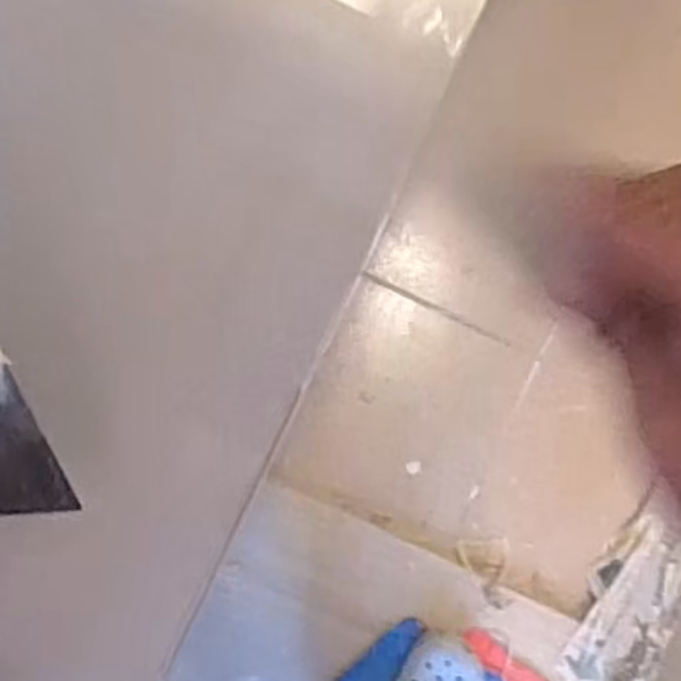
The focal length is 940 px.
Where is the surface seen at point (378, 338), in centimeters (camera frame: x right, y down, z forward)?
(5.2, -0.1, 128.1)

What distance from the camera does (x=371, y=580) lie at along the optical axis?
1.222 meters

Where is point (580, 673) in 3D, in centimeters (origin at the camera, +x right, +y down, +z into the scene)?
(32.3, 44.7, 123.2)

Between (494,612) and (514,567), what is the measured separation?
85 mm

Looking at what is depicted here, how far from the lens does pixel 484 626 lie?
1.207m

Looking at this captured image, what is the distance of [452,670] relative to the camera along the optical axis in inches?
46.63

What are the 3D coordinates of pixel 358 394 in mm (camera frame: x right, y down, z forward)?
(25, 75, 1287)

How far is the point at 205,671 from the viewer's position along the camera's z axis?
4.075 ft

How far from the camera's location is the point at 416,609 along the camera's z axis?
121.8 cm

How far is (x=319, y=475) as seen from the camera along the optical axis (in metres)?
1.300

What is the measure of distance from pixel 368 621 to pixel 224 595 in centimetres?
20.2

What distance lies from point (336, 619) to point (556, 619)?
0.967ft

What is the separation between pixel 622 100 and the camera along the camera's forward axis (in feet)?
4.776

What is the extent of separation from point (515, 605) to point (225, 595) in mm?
391

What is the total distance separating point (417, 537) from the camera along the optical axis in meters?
1.269

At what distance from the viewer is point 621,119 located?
1464mm

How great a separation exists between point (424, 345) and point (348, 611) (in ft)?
1.215

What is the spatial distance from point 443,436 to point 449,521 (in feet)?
0.385
